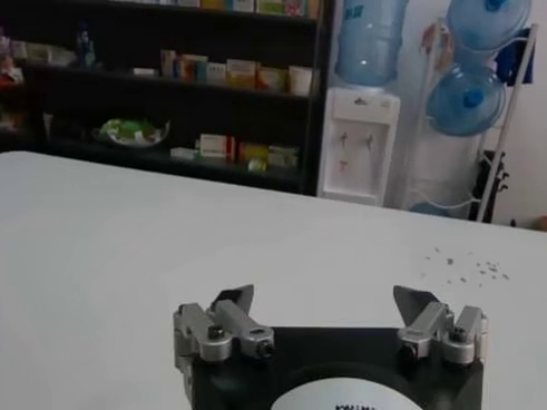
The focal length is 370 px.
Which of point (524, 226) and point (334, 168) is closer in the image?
point (334, 168)

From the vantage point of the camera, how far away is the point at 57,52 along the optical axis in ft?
6.64

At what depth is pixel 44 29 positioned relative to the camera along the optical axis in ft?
6.93

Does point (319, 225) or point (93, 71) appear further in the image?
point (93, 71)

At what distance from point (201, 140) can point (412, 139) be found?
1079 mm

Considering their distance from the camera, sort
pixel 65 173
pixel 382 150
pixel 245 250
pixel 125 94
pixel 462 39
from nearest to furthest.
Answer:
pixel 245 250
pixel 65 173
pixel 462 39
pixel 382 150
pixel 125 94

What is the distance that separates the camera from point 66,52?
200.9 centimetres

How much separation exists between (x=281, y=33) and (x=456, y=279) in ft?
5.29

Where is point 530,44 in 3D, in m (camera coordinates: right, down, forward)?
(0.922, -0.578, 1.240)

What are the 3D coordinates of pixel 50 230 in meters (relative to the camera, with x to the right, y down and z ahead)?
(-0.297, 0.034, 0.520)

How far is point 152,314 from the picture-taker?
0.37 metres

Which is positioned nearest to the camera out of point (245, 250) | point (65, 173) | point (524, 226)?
point (245, 250)

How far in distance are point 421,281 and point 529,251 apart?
8.48 inches

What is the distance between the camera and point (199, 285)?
0.42m

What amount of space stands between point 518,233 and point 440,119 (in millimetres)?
968

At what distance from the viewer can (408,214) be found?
24.17 inches

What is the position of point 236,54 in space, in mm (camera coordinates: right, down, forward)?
(-179, -750, 1862)

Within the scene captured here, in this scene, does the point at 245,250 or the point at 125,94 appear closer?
the point at 245,250

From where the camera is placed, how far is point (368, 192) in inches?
63.31

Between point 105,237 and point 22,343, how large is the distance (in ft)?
0.61

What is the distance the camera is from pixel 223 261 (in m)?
0.46

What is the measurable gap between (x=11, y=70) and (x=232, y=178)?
3.639 ft

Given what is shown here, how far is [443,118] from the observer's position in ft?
4.57
